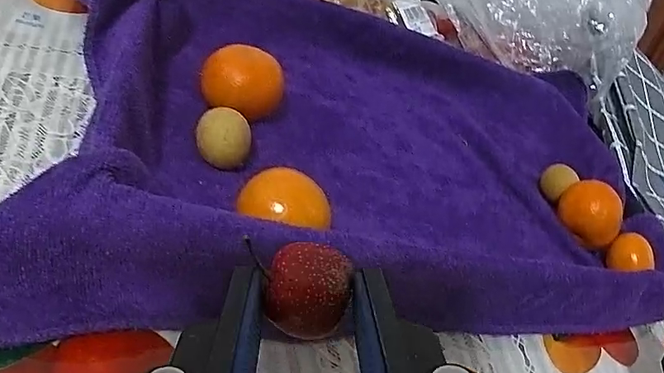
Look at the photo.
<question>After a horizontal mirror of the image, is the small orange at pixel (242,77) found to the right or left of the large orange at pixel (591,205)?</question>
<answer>right</answer>
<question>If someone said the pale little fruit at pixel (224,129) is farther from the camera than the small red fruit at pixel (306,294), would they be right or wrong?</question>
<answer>right</answer>
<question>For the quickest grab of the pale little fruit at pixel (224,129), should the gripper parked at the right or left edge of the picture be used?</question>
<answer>left</answer>
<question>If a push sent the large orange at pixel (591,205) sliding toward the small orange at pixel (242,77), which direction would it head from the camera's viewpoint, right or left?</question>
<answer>left</answer>
